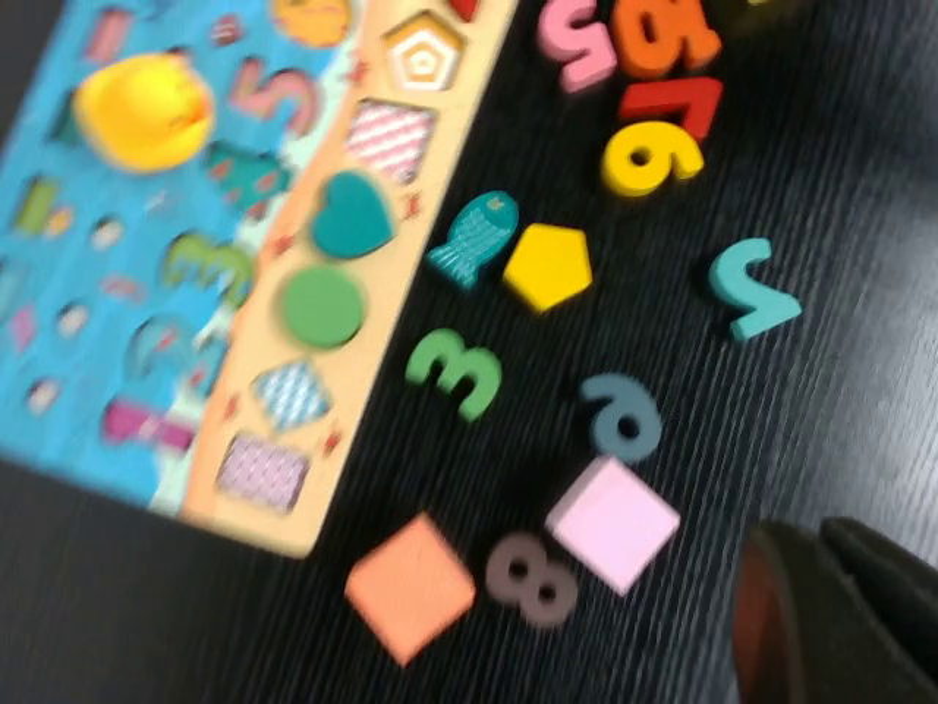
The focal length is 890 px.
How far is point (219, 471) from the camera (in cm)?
35.7
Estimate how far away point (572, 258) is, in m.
0.367
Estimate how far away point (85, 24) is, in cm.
38.2
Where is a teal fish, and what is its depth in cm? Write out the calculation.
Pixel: (484, 228)
Edges: (446, 274), (509, 195)
Apparent span = √((509 − 446)² + (274 − 195)²) = 101 px
Physical span ≈ 4.3 cm
Depth = focal length × physical span ÷ apparent span = 890 × 4.3 ÷ 101 = 37.9 cm
